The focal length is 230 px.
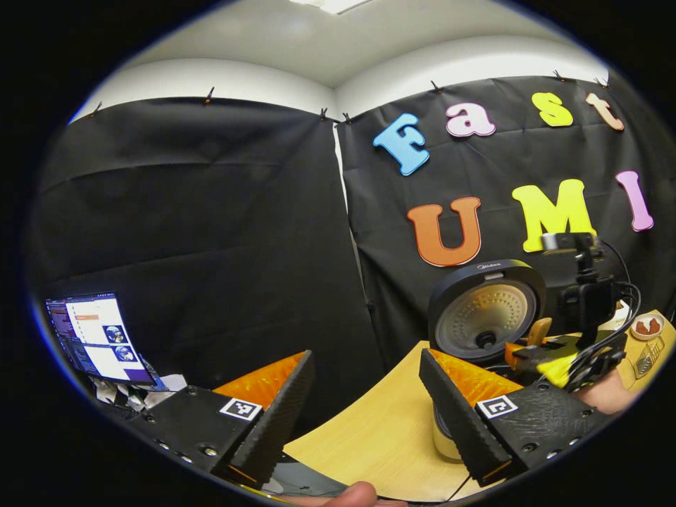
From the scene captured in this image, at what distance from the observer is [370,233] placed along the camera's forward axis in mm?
1043

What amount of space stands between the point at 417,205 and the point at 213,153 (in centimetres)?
87.8

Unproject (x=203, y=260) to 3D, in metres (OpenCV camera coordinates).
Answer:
(-0.446, 0.023, 0.650)

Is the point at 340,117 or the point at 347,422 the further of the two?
the point at 340,117

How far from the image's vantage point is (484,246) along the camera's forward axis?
0.738m

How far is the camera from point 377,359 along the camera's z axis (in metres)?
1.070

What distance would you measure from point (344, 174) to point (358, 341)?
3.118 ft

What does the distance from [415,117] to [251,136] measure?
77.2 cm

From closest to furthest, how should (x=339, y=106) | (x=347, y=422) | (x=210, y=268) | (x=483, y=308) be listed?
(x=483, y=308), (x=347, y=422), (x=210, y=268), (x=339, y=106)

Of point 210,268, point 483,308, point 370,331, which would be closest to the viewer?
point 483,308

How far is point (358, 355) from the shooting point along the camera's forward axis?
39.20 inches

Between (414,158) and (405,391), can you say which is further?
(414,158)

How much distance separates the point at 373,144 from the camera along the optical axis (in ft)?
3.318

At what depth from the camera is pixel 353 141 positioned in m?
1.073

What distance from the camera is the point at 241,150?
0.747m

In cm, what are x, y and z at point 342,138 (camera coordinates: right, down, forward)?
(0.2, -72.2, 110.0)

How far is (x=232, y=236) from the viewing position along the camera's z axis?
72.1 centimetres

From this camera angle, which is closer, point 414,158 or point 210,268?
point 210,268

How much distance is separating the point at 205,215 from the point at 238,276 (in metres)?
0.260

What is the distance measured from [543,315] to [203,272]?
3.977ft

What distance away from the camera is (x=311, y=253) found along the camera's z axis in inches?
36.39

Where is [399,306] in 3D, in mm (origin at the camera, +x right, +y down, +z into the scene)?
(280, 281, 985)

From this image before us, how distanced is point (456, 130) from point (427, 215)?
1.588 ft
